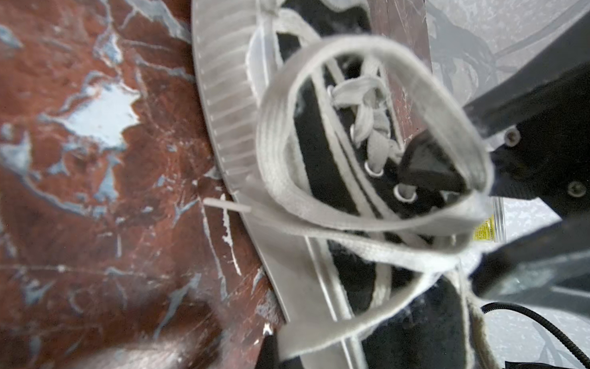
Could you estimate how far the spot at pixel <227, 362> is from the camera?
1) 67 millimetres
2) 45 millimetres
3) 99 millimetres
3
So how far is the spot at pixel <520, 289> from the spot at pixel <227, 362>?
1) 64 millimetres
2) 95 millimetres
2
how far the spot at pixel <570, 141> from the spot at pixel <225, 121>
1) 29 millimetres
2) 118 millimetres
3) 59 millimetres
2
camera to the spot at pixel <225, 121> distance pls
1) 91 millimetres
2) 185 millimetres
1
